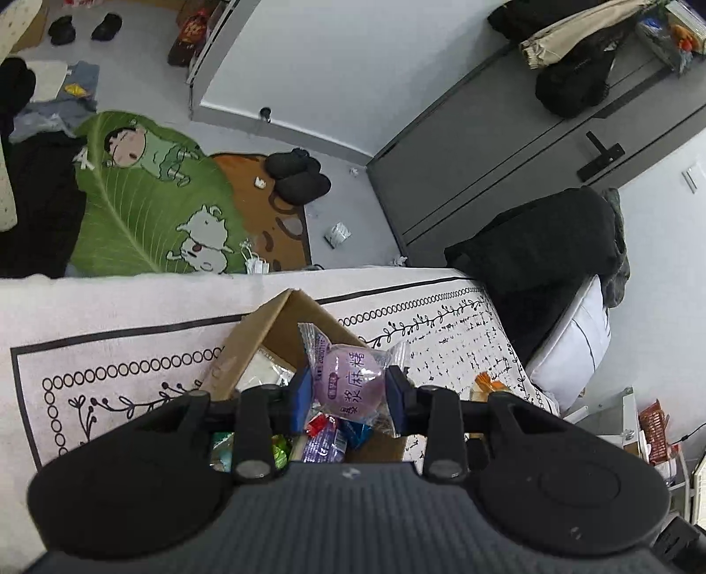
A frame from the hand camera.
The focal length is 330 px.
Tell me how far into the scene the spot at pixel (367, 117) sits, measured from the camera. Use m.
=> 1.262 metres
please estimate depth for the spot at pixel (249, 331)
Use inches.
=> 9.6 inches
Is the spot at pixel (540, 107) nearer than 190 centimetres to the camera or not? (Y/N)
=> Y
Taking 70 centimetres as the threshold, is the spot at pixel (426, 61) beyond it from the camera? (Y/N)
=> Y
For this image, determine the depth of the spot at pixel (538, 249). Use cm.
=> 56.8 centimetres
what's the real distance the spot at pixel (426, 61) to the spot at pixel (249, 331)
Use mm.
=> 1284 millimetres
